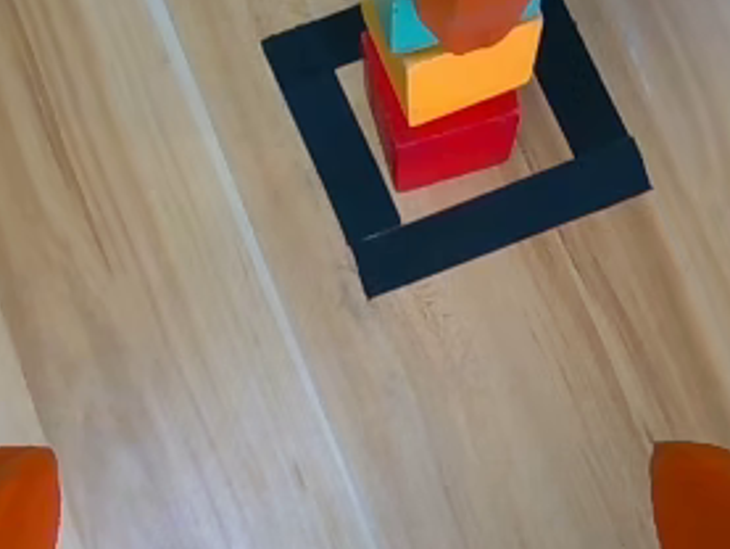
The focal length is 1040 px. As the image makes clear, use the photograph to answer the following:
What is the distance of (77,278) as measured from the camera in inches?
14.09

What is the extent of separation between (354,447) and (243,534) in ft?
0.15

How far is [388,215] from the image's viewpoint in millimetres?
360

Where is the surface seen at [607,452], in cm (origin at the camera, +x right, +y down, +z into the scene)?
(7.9, 5.8, 33.5)

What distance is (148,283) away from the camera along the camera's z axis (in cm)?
35.6

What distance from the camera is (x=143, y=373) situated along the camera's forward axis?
1.142 feet

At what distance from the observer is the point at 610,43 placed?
14.69 inches

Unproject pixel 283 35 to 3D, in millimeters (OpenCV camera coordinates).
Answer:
(-29, -83, 379)

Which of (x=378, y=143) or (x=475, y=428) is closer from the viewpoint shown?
(x=475, y=428)

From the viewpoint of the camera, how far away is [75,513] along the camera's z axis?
0.34 meters

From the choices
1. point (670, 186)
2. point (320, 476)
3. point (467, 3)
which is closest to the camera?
point (467, 3)

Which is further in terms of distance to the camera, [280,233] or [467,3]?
[280,233]

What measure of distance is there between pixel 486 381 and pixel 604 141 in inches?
3.62

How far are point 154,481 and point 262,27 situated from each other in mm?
164

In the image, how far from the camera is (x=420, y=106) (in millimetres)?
310

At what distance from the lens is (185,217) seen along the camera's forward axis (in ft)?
1.19

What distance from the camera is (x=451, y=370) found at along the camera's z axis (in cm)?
34.4

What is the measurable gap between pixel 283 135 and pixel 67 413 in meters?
0.12

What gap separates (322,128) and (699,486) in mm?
257

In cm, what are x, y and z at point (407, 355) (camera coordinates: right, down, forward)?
(1.4, 2.7, 34.6)

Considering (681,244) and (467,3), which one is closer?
(467,3)

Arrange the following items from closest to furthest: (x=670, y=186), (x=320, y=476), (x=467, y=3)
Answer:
1. (x=467, y=3)
2. (x=320, y=476)
3. (x=670, y=186)

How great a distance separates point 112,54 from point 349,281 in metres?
0.12
